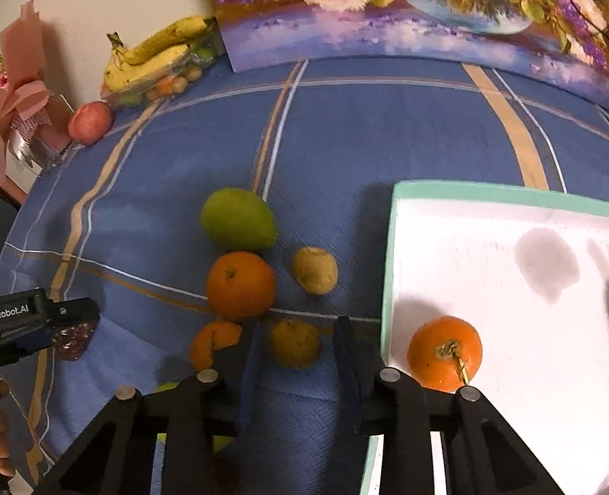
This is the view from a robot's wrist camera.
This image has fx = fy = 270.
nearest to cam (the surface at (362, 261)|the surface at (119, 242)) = surface at (362, 261)
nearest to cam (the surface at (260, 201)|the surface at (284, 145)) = surface at (260, 201)
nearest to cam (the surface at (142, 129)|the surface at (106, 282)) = surface at (106, 282)
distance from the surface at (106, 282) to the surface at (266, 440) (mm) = 181
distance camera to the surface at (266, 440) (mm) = 118
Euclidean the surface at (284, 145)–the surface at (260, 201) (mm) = 73
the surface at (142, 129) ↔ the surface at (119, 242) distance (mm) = 182
